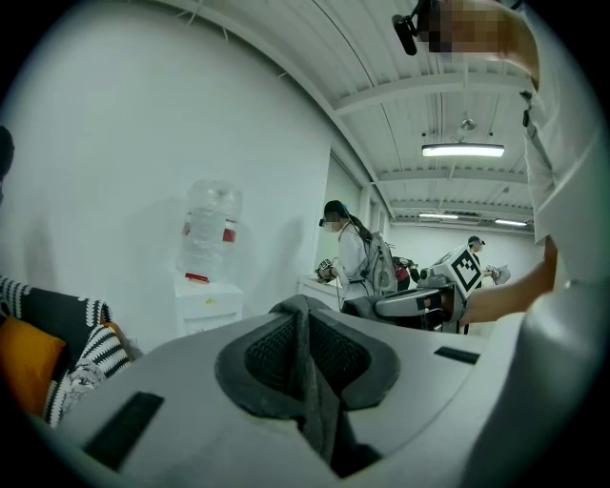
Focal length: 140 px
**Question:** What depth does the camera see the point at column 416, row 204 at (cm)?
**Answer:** Roughly 354.9 cm.

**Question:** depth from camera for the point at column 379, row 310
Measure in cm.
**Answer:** Roughly 19.8 cm.

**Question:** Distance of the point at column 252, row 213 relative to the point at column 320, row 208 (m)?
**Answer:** Roughly 0.871 m.

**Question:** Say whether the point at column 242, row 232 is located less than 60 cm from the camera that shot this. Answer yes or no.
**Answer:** No.

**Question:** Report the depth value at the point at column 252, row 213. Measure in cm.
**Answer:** Roughly 102.1 cm.

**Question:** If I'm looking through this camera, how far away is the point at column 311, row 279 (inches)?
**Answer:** Roughly 53.2 in.

